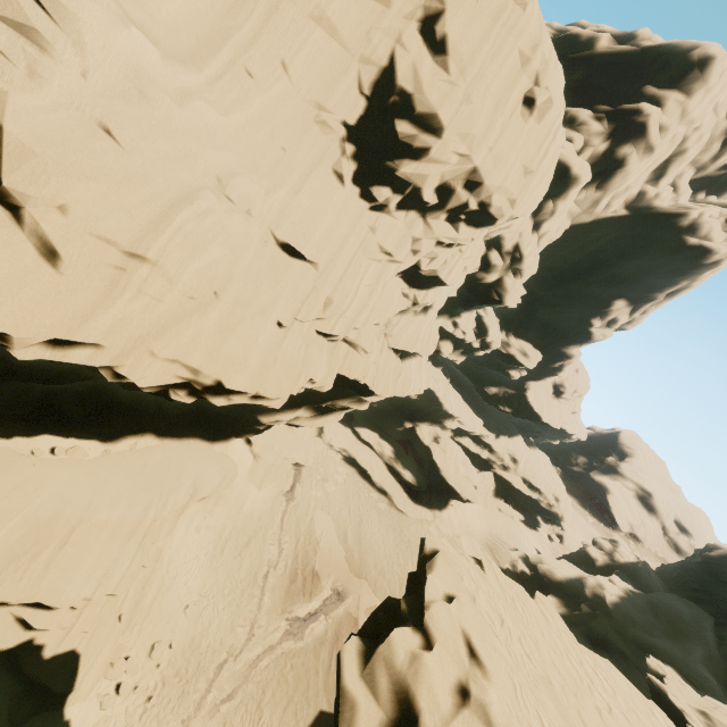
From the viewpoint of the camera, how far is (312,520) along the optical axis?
1152 inches

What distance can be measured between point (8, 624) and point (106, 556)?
3.70 metres

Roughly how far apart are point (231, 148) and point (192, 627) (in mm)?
23546

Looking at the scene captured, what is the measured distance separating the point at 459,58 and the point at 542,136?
5.94 metres

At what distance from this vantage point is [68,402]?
18344mm

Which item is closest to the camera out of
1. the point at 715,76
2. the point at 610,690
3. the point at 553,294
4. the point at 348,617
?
the point at 610,690

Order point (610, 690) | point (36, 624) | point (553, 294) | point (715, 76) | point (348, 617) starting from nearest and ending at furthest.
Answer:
point (610, 690) < point (36, 624) < point (348, 617) < point (715, 76) < point (553, 294)

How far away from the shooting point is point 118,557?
17891 millimetres

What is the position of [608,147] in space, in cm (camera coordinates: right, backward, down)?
(1842, -2736, -1629)

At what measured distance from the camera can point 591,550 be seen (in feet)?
122

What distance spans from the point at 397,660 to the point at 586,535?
7730 centimetres

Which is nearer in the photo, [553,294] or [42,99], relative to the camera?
[42,99]

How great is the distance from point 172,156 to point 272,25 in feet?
20.8

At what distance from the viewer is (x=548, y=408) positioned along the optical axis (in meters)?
49.7

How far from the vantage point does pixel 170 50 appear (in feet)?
25.7

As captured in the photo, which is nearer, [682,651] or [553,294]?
[682,651]

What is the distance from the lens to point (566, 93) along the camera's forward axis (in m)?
28.2

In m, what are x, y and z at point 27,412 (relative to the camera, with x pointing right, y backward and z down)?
(-16.26, -17.61, 2.39)

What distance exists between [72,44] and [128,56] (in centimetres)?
90

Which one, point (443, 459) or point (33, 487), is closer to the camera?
point (33, 487)

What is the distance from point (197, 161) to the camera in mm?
8156

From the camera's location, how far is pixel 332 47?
11.8 metres

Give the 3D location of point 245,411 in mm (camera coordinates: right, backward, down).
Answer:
(-7990, -24703, 3281)
